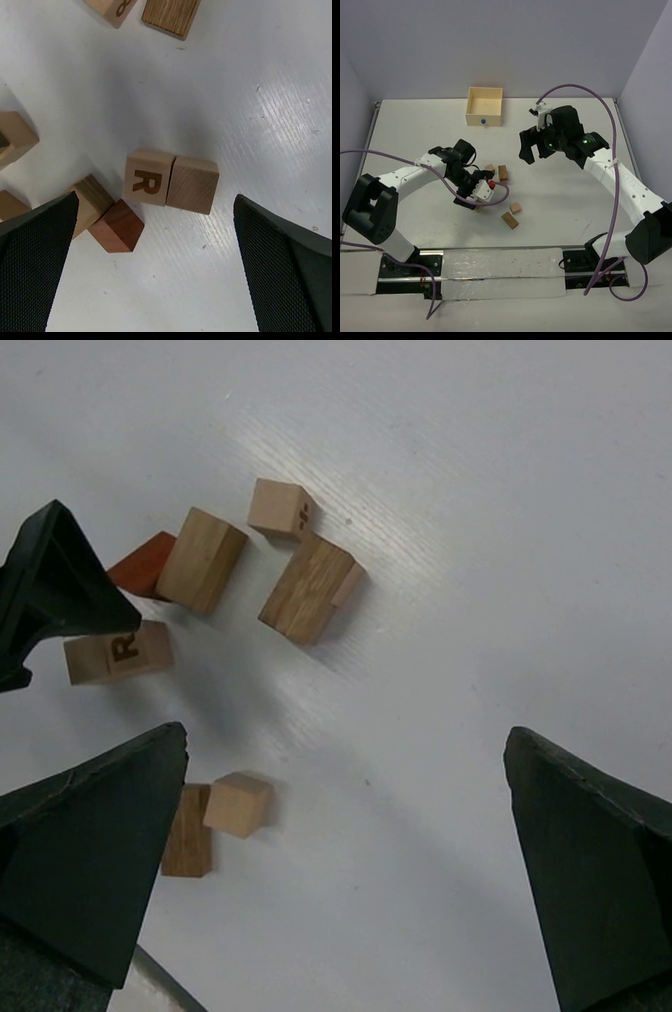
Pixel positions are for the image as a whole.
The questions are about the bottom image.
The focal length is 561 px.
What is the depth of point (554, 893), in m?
0.110
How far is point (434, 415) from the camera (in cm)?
35.2
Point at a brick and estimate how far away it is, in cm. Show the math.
Location: (310, 590)
Endpoints: (283, 634), (339, 548)
Apparent size = sqrt((339 - 283)**2 + (634 - 548)**2) = 103 px
Real size ~ 5.8 cm
Depth = focal length * real size / apparent size = 561 * 5.8 / 103 = 31.6 cm
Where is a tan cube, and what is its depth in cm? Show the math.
Location: (239, 803)
Endpoints: (233, 835), (246, 772)
Apparent size = sqrt((246 - 233)**2 + (835 - 772)**2) = 64 px
Real size ~ 4.2 cm
Depth = focal length * real size / apparent size = 561 * 4.2 / 64 = 36.8 cm
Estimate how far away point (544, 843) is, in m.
0.116
